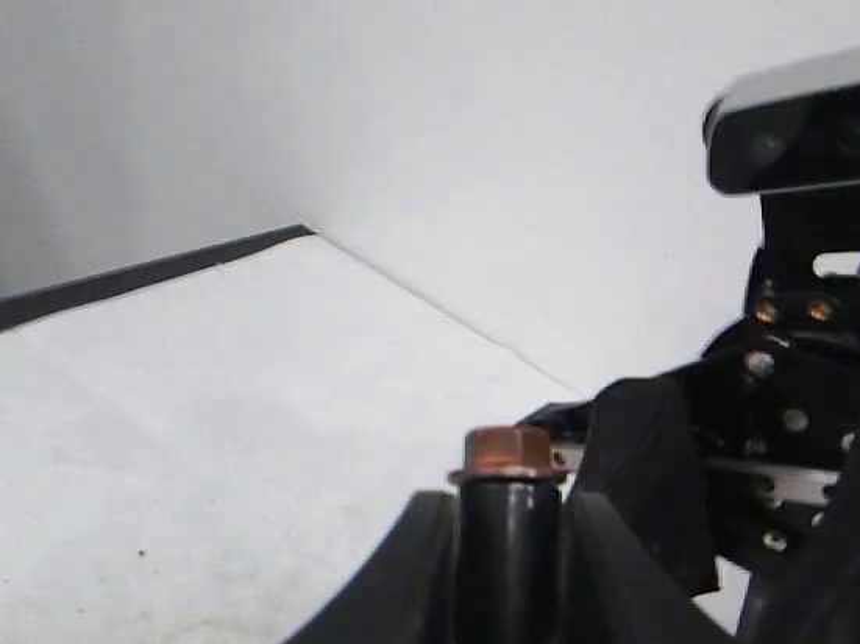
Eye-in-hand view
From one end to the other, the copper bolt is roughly 0.5in.
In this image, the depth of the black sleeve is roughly 4.3in.
